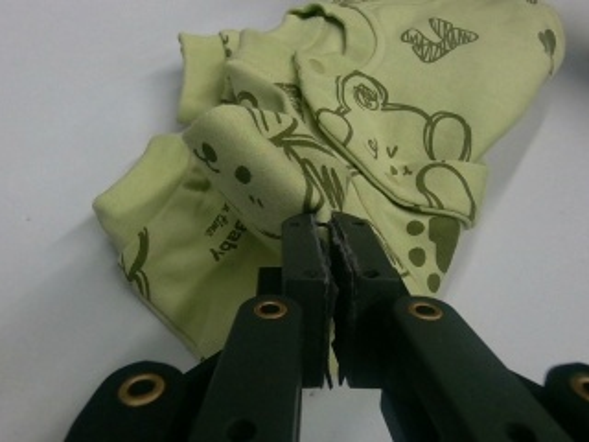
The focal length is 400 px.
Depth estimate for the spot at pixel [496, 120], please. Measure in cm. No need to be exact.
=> 20 cm
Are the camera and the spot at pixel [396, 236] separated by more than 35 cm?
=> No
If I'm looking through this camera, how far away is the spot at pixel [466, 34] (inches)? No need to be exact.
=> 9 in
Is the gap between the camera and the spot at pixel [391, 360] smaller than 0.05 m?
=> No
